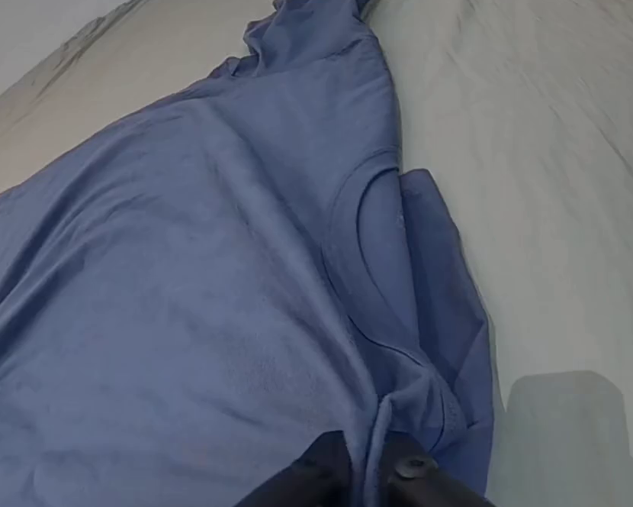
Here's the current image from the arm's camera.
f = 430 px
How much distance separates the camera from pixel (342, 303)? 217 mm.
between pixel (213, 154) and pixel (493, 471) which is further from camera Pixel (213, 154).
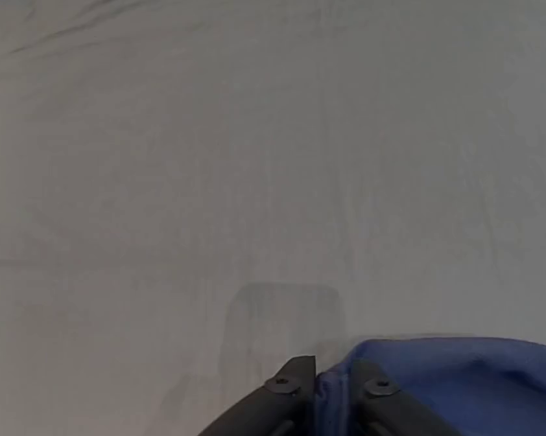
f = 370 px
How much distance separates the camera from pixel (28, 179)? 230 mm.
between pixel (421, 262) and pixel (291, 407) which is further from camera Pixel (421, 262).
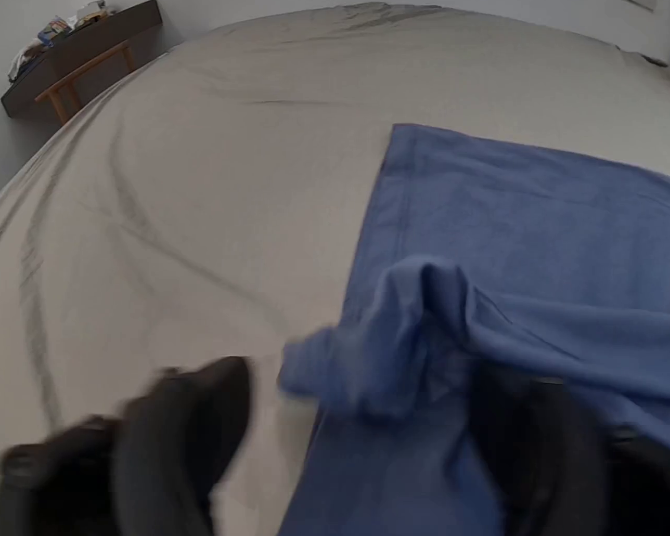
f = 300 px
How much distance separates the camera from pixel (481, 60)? 350 mm.
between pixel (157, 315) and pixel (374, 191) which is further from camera Pixel (374, 191).
